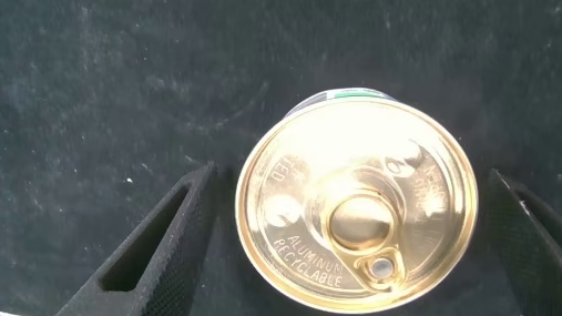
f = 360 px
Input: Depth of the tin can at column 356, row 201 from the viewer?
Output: 3.6 inches.
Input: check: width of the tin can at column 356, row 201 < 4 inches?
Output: Yes.
